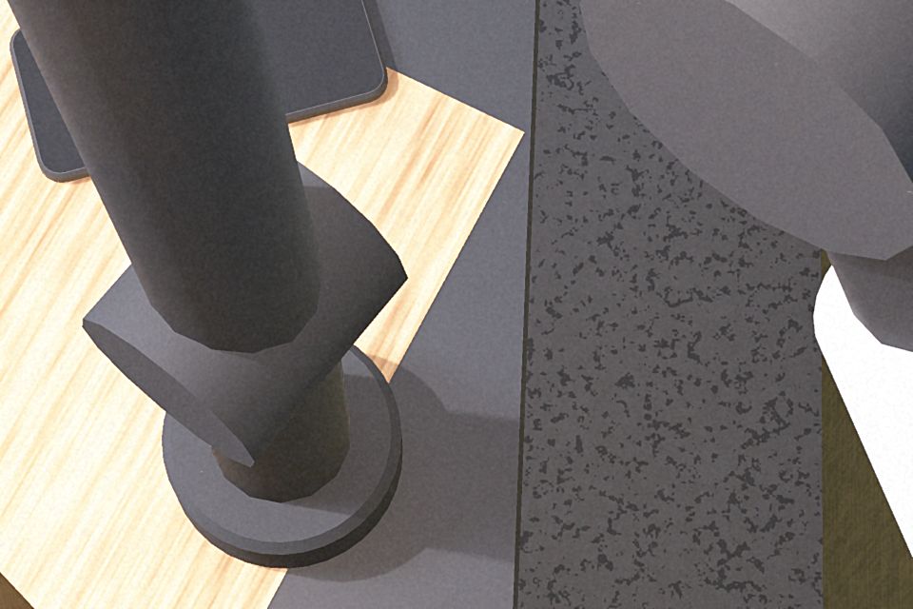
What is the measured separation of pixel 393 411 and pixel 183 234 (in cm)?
29.9

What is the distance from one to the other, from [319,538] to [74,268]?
16.5cm

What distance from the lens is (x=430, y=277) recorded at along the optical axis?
0.938 meters

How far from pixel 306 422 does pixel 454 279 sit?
0.173 m

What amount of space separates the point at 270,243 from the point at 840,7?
293mm

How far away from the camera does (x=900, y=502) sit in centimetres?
44.9

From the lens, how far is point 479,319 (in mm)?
933

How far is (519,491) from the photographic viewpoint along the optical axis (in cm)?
91.1

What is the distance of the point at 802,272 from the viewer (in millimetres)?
1655

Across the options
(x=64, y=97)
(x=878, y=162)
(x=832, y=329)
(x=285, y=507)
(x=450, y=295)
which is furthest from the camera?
(x=450, y=295)

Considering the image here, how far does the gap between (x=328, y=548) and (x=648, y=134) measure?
33.97 inches

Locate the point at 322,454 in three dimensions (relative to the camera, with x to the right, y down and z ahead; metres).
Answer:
(-0.049, 0.055, 0.833)

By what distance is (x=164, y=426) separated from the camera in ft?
2.902

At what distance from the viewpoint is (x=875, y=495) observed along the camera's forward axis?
54.87 inches

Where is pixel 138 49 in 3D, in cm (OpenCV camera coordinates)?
(-7.0, -5.6, 49.3)

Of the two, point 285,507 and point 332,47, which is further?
point 332,47

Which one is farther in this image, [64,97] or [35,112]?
[35,112]

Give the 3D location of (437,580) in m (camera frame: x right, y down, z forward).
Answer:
(-0.007, 0.110, 0.899)

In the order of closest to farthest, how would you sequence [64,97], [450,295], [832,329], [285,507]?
[832,329] < [64,97] < [285,507] < [450,295]

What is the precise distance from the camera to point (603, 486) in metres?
1.604

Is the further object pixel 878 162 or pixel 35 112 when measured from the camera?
pixel 35 112

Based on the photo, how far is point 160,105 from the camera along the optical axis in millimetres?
520

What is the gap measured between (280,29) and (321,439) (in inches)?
8.87
